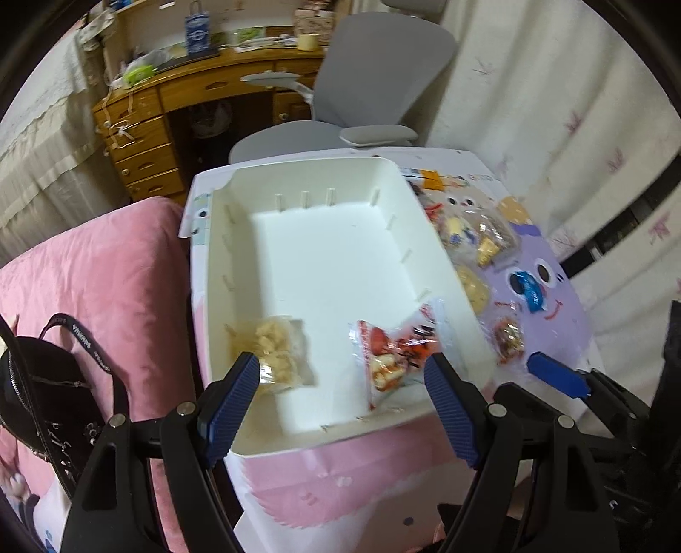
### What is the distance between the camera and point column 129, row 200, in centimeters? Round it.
about 105 centimeters

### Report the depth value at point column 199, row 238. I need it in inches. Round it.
about 14 inches

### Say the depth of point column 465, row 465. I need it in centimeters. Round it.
about 24 centimeters

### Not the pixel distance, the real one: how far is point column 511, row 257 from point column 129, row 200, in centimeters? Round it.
about 168 centimeters

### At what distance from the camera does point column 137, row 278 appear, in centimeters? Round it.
about 43 centimeters

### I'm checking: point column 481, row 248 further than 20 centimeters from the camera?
yep

